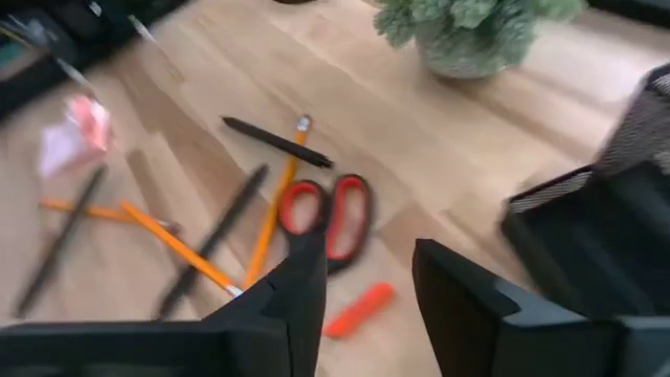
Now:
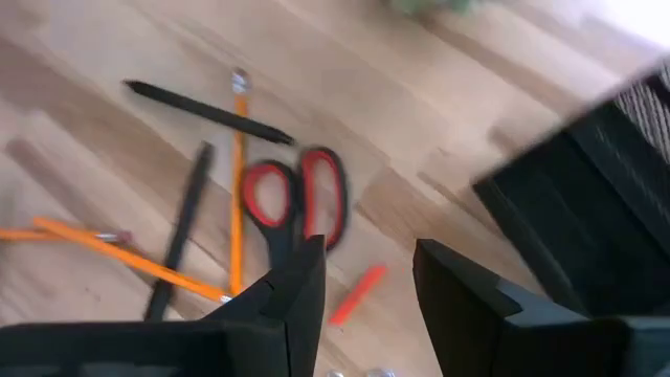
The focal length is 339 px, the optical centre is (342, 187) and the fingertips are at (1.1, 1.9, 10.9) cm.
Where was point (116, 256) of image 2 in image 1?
[165, 239]
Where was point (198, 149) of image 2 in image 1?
[256, 167]
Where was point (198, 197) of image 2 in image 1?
[243, 206]
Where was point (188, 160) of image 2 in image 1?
[246, 175]
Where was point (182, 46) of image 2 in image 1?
[270, 98]
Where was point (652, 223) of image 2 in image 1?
out of view
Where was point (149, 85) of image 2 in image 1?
[237, 119]
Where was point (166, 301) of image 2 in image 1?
[184, 290]
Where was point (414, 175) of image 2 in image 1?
[439, 211]
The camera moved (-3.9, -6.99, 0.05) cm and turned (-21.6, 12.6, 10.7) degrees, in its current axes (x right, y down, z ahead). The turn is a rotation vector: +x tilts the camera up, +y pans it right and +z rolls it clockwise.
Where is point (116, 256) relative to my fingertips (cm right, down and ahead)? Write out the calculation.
In image 1: (165, 239)
Lens distortion: small
Without the rotation = (165, 239) rotated by (21.6, -12.6, -10.7) degrees = (60, 153)
Disparity in y = 153 - 256 = -103 px
Pixels from centre = 153 - 187 = -34 px
Depth = (focal length * move down - pixels from centre * move ahead) / disparity = (339 * (-6.99) - (-34) * 0.05) / (-103) = (-2369.61 - (-1.7)) / (-103) = -2367.91 / (-103) = 23.0 cm
Right of the camera ~ -15.5 cm
Down from the camera ~ 4.7 cm
From the fingertips = (right, down, depth) - fingertips = (-15.5, 4.7, 23.0) - (1.1, 1.9, 10.9) = (-16.6, 2.8, 12.1) cm
If I closed now, would that point be between the fingertips? no
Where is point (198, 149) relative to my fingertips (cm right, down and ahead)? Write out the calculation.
In image 1: (256, 167)
Lens distortion: small
Without the rotation = (256, 167) rotated by (21.6, -12.6, -10.7) degrees = (141, 49)
Disparity in y = 49 - 149 = -100 px
Pixels from centre = 49 - 187 = -138 px
Depth = (focal length * move down - pixels from centre * move ahead) / disparity = (339 * (-6.99) - (-138) * 0.05) / (-100) = (-2369.61 - (-6.9)) / (-100) = -2362.71 / (-100) = 23.6 cm
Right of the camera = (x - centre x) * depth / focal length = (198 - 342) * 23.6 / 339 = -10.0 cm
Down from the camera = (y - centre y) * depth / focal length = (149 - 187) * 23.6 / 339 = -2.6 cm
From the fingertips = (right, down, depth) - fingertips = (-10.0, -2.6, 23.6) - (1.1, 1.9, 10.9) = (-11.1, -4.5, 12.7) cm
If I closed now, would that point be between the fingertips? no
